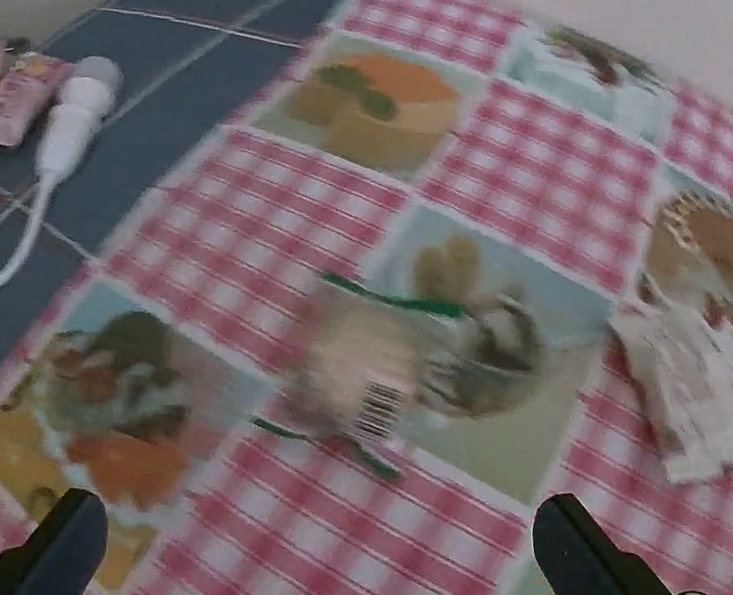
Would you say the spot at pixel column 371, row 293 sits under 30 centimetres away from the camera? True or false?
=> True
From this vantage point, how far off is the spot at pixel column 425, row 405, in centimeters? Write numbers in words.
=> Twenty-two centimetres
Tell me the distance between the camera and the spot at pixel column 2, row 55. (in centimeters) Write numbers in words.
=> Twenty-eight centimetres
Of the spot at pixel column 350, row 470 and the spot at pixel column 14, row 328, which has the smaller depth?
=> The spot at pixel column 350, row 470
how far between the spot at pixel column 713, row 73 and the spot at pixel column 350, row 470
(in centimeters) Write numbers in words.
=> Forty-one centimetres
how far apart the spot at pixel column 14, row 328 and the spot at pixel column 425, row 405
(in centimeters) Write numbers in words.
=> Twenty-two centimetres
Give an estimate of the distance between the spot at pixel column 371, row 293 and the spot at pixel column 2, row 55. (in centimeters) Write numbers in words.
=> Thirty-two centimetres
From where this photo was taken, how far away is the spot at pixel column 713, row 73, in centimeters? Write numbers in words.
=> Thirty-three centimetres
